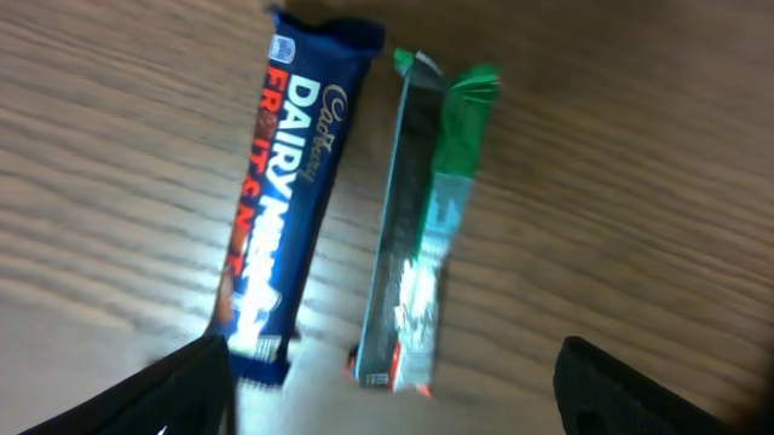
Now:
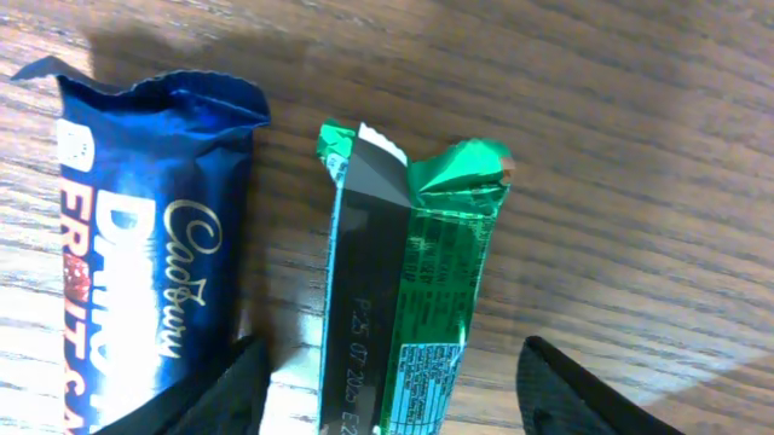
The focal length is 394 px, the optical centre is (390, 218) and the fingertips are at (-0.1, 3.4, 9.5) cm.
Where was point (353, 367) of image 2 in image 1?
[407, 187]
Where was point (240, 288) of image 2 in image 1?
[344, 145]
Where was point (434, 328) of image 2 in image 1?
[454, 165]
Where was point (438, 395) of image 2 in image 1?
[454, 210]
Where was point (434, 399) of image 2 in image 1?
[452, 212]
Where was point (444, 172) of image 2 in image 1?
[463, 80]
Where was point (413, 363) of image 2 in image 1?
[441, 186]
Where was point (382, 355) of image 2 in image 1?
[423, 179]
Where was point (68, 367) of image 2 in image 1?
[249, 179]
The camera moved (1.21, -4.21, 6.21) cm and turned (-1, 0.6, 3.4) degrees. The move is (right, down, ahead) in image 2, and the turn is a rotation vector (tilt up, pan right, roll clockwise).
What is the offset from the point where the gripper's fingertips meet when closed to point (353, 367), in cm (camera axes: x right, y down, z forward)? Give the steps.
In image 1: (407, 187)
Lens distortion: small
Corrected for the turn = (407, 187) rotated by (1, -0.6, -3.4) degrees = (401, 179)
Disparity in y = 179 − 367 = -188 px
Pixels from centre = 179 − 218 = -39 px
Depth = (focal length × move down − pixels from centre × move ahead) ÷ disparity = (394 × (-4.21) − (-39) × 6.21) ÷ (-188) = (-1658.74 − (-242.19)) ÷ (-188) = -1416.55 ÷ (-188) = 7.5 cm
Right of the camera = (x − centre x) × depth ÷ focal length = (353 − 390) × 7.5 ÷ 394 = -0.7 cm
Down from the camera = (y − centre y) × depth ÷ focal length = (367 − 218) × 7.5 ÷ 394 = 2.8 cm
From the fingertips = (right, down, depth) − fingertips = (-0.7, 2.8, 7.5) − (-0.1, 3.4, 9.5) = (-0.6, -0.6, -2.0) cm
Would the fingertips close on that exact spot? maybe
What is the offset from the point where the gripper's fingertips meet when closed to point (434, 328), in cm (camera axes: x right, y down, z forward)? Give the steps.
In image 1: (454, 165)
Lens distortion: small
Corrected for the turn = (454, 165) rotated by (1, -0.6, -3.4) degrees = (446, 154)
Disparity in y = 154 − 328 = -174 px
Pixels from centre = 154 − 218 = -64 px
Depth = (focal length × move down − pixels from centre × move ahead) ÷ disparity = (394 × (-4.21) − (-64) × 6.21) ÷ (-174) = (-1658.74 − (-397.44)) ÷ (-174) = -1261.3 ÷ (-174) = 7.2 cm
Right of the camera = (x − centre x) × depth ÷ focal length = (434 − 390) × 7.2 ÷ 394 = 0.8 cm
Down from the camera = (y − centre y) × depth ÷ focal length = (328 − 218) × 7.2 ÷ 394 = 2.0 cm
From the fingertips = (right, down, depth) − fingertips = (0.8, 2.0, 7.2) − (-0.1, 3.4, 9.5) = (0.9, -1.4, -2.3) cm
Would the fingertips close on that exact spot? no
